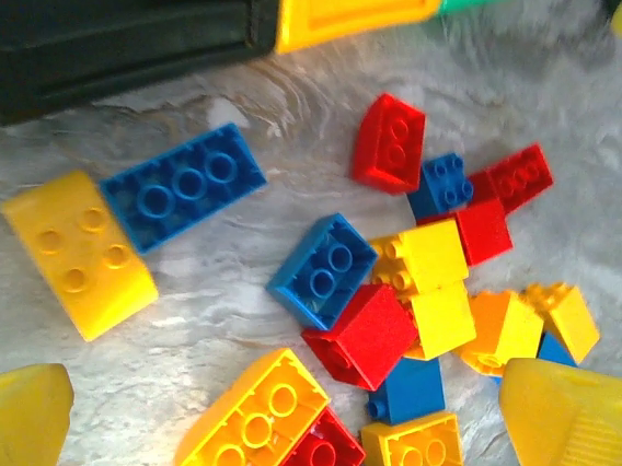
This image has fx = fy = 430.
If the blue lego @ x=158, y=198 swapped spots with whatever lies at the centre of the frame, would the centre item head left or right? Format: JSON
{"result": "left"}
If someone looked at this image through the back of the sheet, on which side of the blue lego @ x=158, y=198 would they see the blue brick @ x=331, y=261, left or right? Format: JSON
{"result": "left"}
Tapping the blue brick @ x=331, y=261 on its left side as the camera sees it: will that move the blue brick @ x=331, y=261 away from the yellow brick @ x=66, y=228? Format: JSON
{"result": "yes"}
